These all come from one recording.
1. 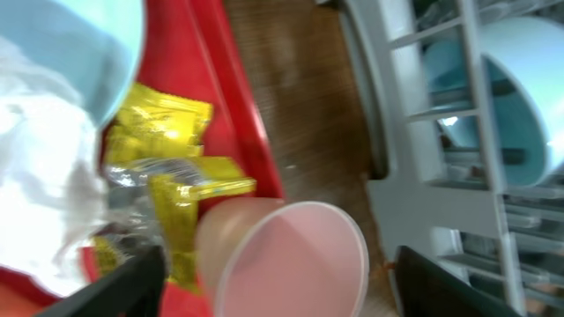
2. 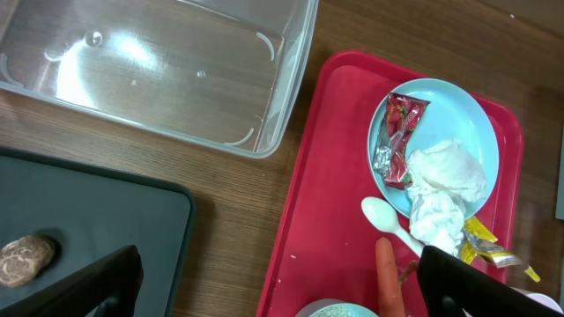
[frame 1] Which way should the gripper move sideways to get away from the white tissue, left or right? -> right
